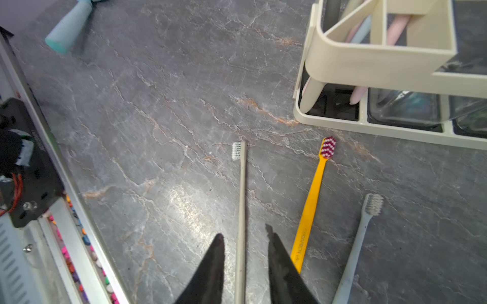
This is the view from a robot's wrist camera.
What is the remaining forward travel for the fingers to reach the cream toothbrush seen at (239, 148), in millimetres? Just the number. 128
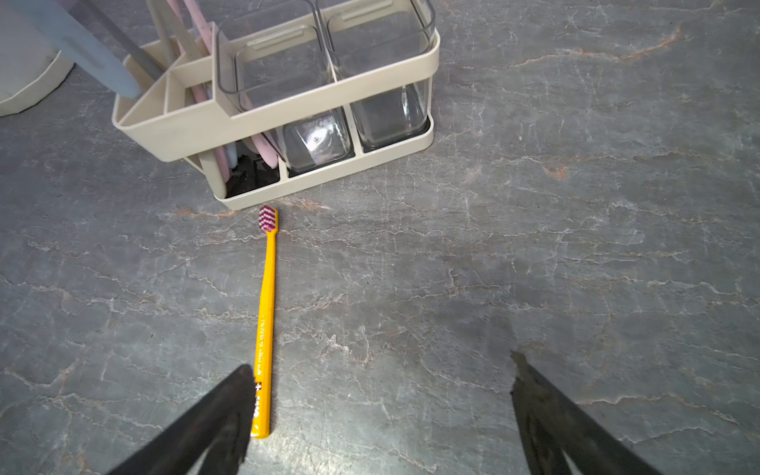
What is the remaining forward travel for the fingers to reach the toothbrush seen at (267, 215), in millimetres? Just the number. 169
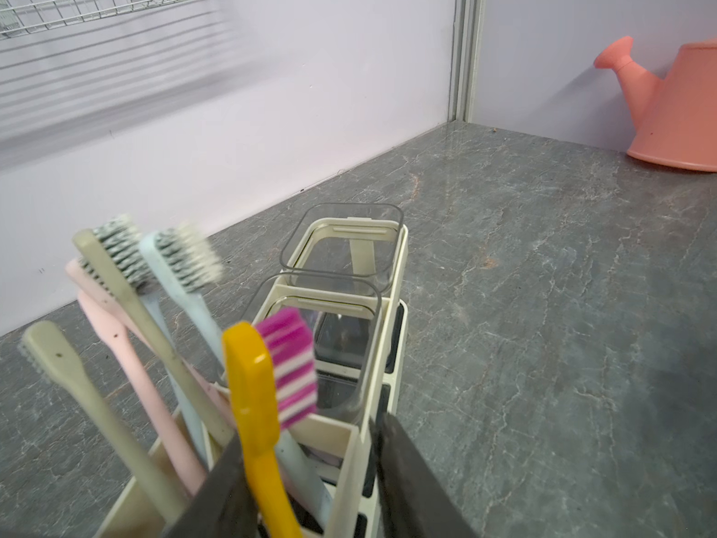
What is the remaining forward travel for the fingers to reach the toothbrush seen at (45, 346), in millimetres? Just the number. 22
